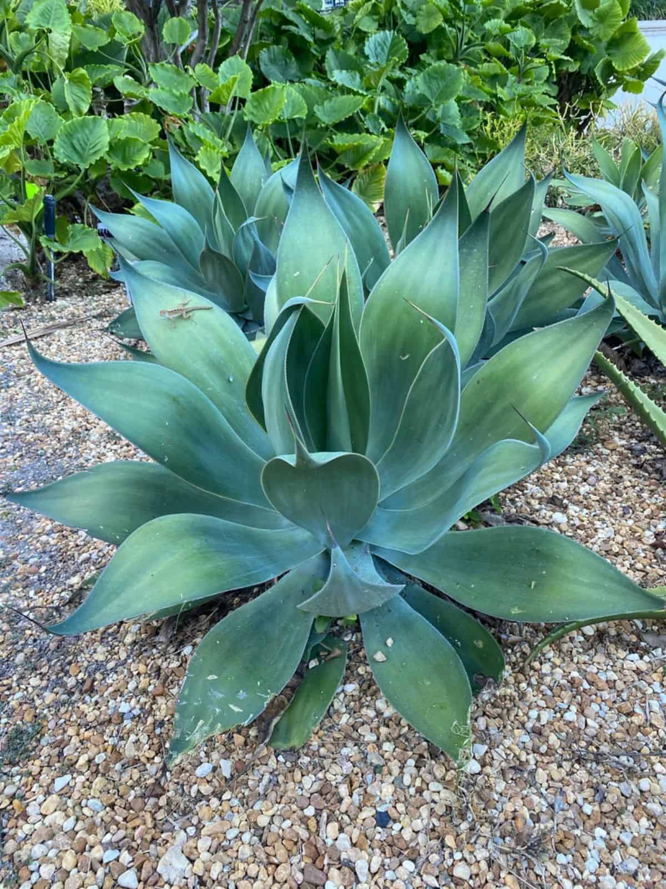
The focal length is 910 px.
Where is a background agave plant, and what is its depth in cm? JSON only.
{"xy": [207, 235], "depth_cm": 234.6}
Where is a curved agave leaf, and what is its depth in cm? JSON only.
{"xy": [133, 501], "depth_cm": 149.2}
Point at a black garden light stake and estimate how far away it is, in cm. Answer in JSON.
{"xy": [51, 236], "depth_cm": 303.8}
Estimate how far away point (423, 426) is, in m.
1.461
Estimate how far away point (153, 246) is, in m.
2.359
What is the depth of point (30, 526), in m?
1.979
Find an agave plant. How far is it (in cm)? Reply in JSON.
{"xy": [510, 240], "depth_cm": 184.5}
